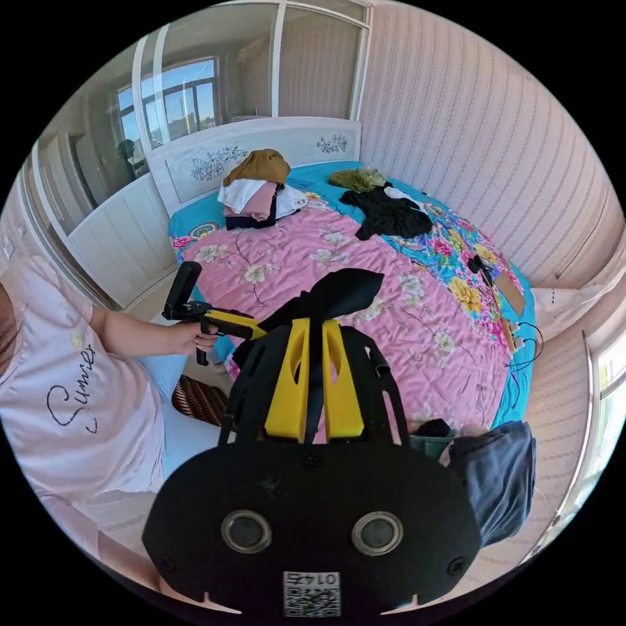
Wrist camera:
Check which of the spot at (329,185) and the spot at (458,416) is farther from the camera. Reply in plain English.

The spot at (329,185) sits farther back.

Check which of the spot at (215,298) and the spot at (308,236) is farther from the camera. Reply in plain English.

The spot at (308,236) sits farther back.

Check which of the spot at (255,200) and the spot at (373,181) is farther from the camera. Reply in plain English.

The spot at (373,181) sits farther back.

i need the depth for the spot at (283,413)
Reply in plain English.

2.5 inches, roughly.

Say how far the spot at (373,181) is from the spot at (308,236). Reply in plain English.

The distance is about 31.5 inches.

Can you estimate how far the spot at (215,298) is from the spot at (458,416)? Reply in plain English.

It comes to 37.6 inches.

